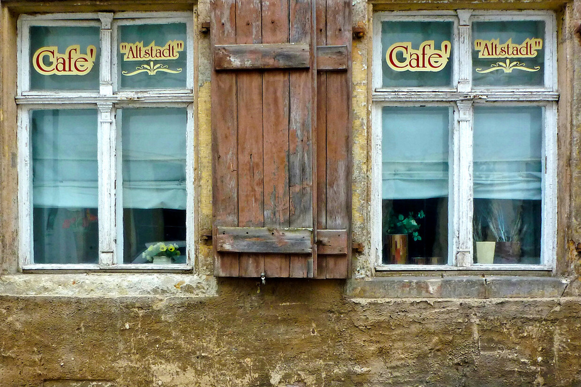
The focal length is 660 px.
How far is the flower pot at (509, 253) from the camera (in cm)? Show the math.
Edge pixels: (494, 252), (521, 252)
True span: about 16.4 cm
Span in the image = 521 - 494 = 27 px
Depth = focal length * true span / span in the image = 660 * 16.4 / 27 = 400.9 cm
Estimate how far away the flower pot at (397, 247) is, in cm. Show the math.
Edge pixels: (398, 233), (398, 264)
True span: about 18.8 cm
Span in the image = 264 - 233 = 31 px
Depth = focal length * true span / span in the image = 660 * 18.8 / 31 = 400.3 cm
